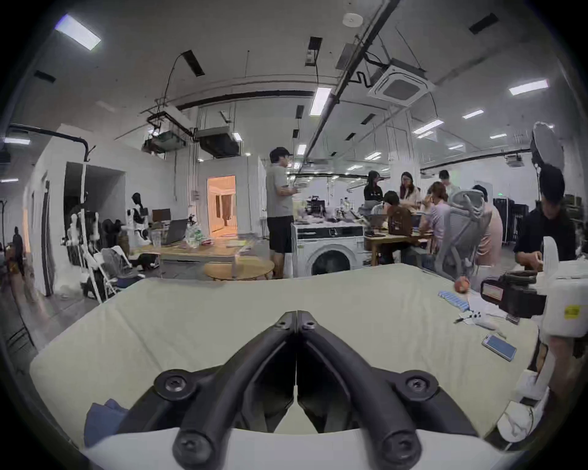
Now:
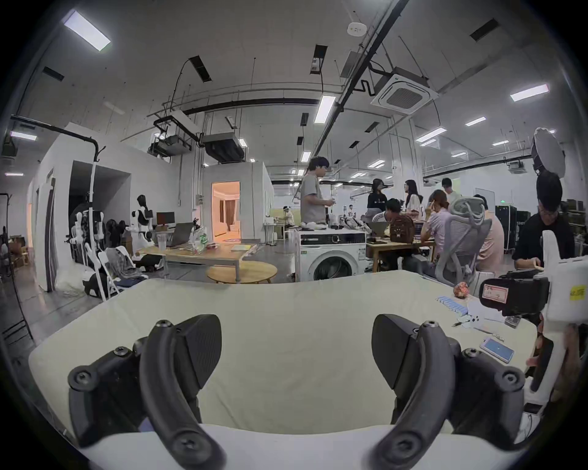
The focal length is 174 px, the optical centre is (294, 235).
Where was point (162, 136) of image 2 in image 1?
[155, 132]
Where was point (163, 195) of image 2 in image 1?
[158, 192]
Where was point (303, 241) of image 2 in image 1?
[300, 235]
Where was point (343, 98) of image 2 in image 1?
[339, 90]
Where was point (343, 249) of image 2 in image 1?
[340, 242]
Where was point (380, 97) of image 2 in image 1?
[377, 88]
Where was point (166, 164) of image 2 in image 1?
[161, 160]
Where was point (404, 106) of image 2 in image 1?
[401, 97]
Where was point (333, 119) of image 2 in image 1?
[329, 111]
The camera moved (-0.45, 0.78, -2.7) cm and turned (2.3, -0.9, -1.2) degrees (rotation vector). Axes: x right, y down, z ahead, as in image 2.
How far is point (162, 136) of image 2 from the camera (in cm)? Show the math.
In image 1: (155, 132)
Lens distortion: too large to triangulate
Depth ≈ 363.4 cm
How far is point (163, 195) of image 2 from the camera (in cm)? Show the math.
In image 1: (158, 192)
Lens distortion: too large to triangulate
Depth ≈ 430.9 cm
